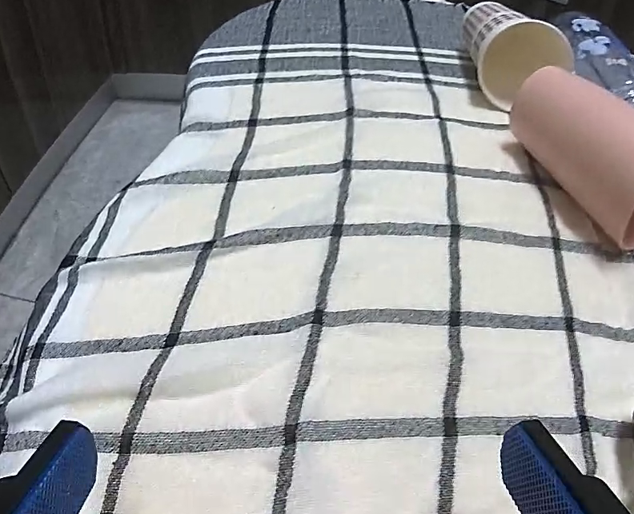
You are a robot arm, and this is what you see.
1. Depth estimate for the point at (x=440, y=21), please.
About 41.7 cm.
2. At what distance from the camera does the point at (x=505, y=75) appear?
About 30.4 cm.
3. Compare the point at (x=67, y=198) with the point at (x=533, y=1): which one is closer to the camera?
The point at (x=533, y=1).
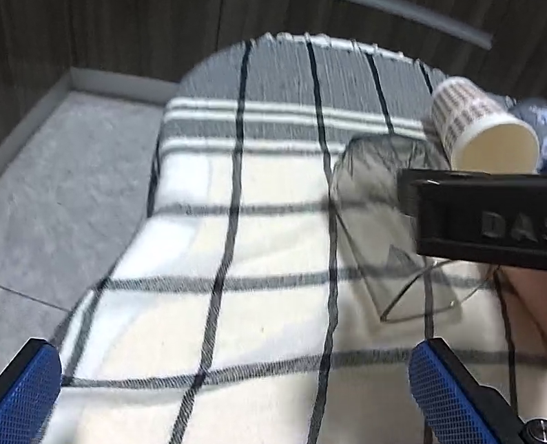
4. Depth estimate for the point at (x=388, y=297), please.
About 22.2 cm.
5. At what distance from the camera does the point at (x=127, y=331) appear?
About 17.9 cm.
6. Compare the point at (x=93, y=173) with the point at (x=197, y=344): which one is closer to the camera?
The point at (x=197, y=344).
